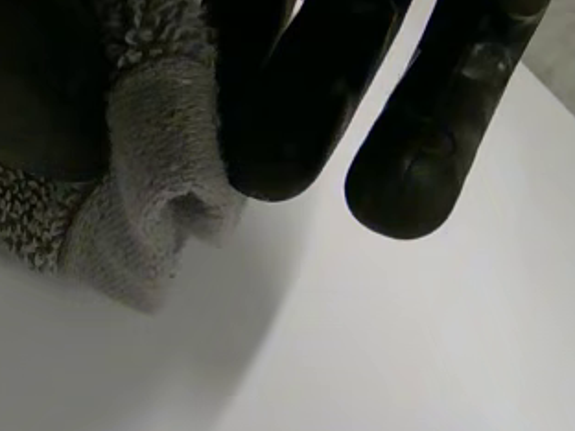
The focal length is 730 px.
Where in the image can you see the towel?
(129, 159)

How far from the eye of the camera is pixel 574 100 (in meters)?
0.597

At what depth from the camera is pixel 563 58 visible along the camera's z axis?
1.918 feet

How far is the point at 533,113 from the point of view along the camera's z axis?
0.517 m

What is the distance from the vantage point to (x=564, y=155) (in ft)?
1.656
